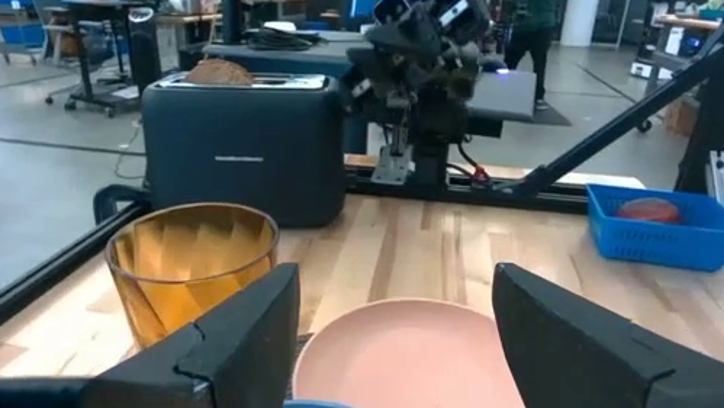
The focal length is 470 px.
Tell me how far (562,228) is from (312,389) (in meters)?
0.44

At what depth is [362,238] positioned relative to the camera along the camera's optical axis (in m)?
0.60

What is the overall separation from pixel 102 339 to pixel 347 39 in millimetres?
1121

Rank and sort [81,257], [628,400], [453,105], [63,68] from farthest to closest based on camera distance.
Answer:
[63,68], [453,105], [81,257], [628,400]

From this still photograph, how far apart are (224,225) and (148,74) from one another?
9.257ft

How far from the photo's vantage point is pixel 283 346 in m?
0.09

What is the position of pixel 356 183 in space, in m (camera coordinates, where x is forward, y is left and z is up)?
(0.728, 0.009, 0.031)

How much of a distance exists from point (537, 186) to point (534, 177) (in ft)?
0.04

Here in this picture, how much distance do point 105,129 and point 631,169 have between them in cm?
405.7

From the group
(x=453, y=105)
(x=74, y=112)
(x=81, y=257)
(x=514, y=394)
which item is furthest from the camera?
(x=74, y=112)

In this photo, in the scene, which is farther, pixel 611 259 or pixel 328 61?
pixel 328 61

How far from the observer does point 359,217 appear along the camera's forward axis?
657mm

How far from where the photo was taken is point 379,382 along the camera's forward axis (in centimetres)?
37.3

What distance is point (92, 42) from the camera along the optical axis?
14.741 feet

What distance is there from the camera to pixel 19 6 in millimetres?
4472

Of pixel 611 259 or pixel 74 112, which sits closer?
pixel 611 259

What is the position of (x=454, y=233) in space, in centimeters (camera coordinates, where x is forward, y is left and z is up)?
(62.3, -12.2, -3.8)

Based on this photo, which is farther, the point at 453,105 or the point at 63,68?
the point at 63,68

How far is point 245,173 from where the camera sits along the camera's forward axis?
22.53 inches

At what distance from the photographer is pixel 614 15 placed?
4683 mm

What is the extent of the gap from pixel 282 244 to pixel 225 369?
52.8 cm

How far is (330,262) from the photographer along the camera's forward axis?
55.0 centimetres

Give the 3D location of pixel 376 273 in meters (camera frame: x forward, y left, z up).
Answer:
(0.530, -0.016, -0.078)
